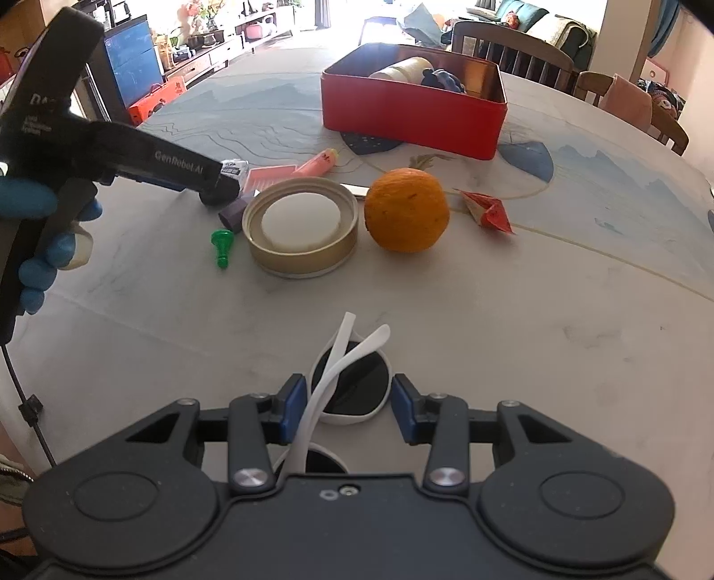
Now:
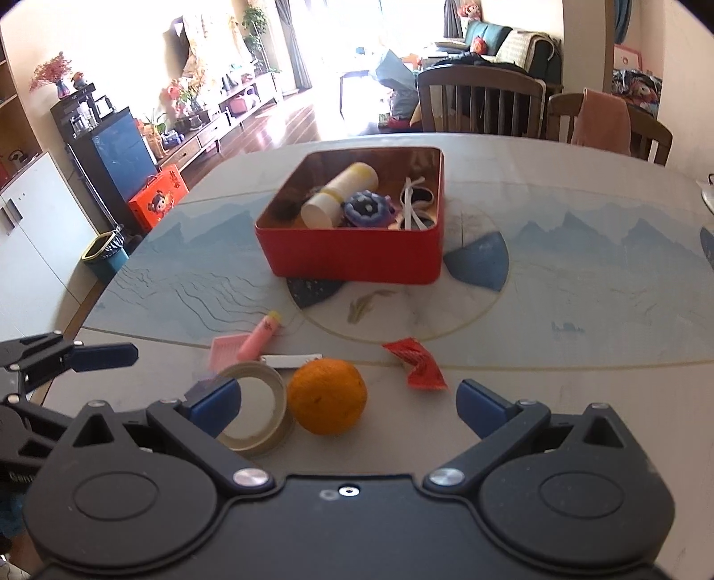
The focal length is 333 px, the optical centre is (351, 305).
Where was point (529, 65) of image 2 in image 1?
[560, 46]
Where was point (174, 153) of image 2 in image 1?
[183, 66]
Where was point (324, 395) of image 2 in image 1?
[420, 193]
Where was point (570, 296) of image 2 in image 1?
[607, 206]
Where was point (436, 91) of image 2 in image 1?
[469, 43]
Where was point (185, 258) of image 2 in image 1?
[220, 113]
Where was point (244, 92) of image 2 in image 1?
[263, 19]
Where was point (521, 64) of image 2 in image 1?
[552, 43]
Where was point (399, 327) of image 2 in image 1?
[462, 184]
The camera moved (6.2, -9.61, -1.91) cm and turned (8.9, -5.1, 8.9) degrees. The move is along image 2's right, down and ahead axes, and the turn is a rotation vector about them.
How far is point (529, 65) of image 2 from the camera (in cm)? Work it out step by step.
Same point in image 1: (560, 46)
Lens distortion: too large to triangulate
Depth ≈ 131.6 cm
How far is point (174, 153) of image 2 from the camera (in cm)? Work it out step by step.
Same point in image 1: (183, 66)
Lens distortion: too large to triangulate
Depth ≈ 217.0 cm
